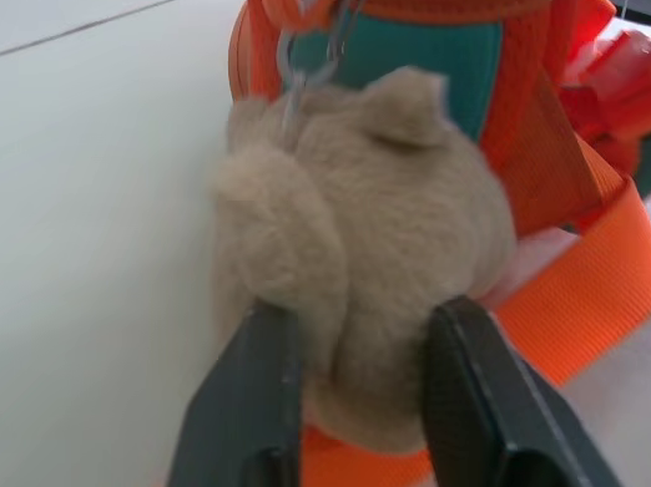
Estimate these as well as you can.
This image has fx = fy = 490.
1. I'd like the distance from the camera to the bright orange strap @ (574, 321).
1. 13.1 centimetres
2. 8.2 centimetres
1. 13.1 centimetres
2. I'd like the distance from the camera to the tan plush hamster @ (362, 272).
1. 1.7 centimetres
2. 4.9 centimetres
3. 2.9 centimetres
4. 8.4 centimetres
4. 8.4 centimetres
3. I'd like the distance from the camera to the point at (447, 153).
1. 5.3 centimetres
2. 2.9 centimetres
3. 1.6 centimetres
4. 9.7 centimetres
4. 9.7 centimetres
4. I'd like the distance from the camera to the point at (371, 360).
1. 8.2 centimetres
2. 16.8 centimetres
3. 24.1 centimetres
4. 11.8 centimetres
1. 8.2 centimetres
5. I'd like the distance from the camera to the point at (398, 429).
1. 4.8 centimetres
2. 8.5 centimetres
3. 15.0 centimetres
2. 8.5 centimetres
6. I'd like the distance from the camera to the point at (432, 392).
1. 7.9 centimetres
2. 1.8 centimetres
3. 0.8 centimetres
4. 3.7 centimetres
1. 7.9 centimetres
